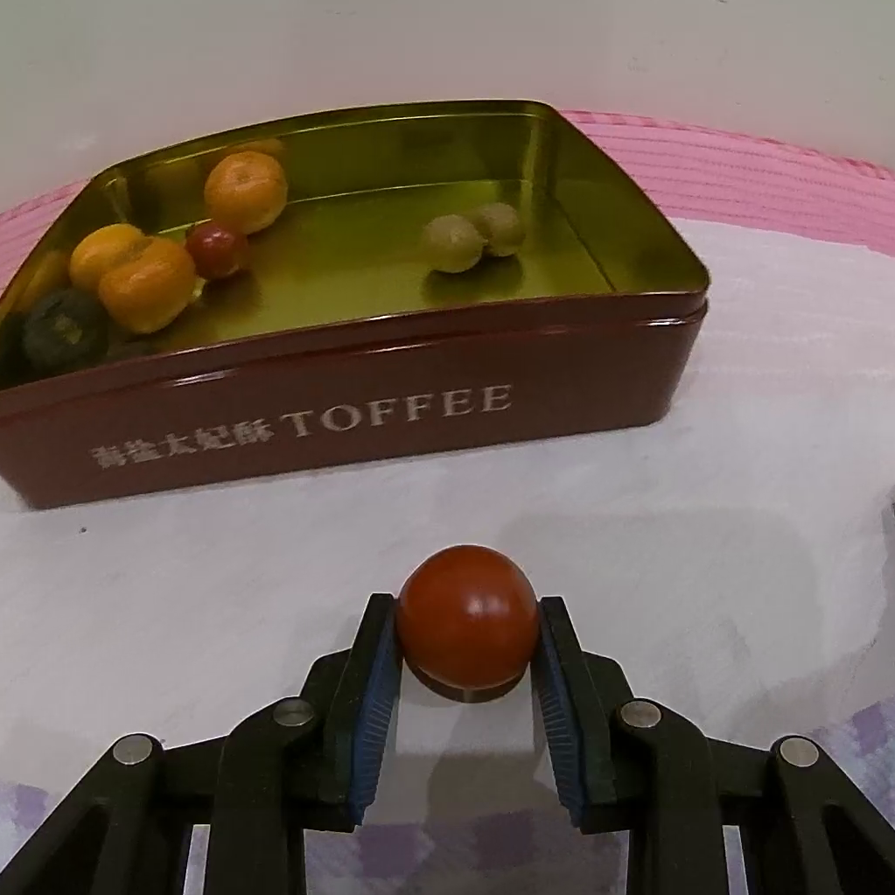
Q1. If the items were listed from top to bottom as they appear in the image, would the red tomato at pixel x=468, y=611 come after the small red fruit at pixel x=215, y=248?
A1. Yes

Q2. A caption banner slides in from one edge of the photo. From which edge, top or bottom, must it come to cover the small red fruit at pixel x=215, y=248 before the red tomato at pixel x=468, y=611?
A2. Top

Q3. In this frame rotated by 180 degrees, is the red tomato at pixel x=468, y=611 to the right or left of the small red fruit at pixel x=215, y=248?
A3. Left

Q4. Tap the red tomato at pixel x=468, y=611 on its left side, camera view. Does the red tomato at pixel x=468, y=611 end up farther or closer, relative to the small red fruit at pixel x=215, y=248?
A4. Farther

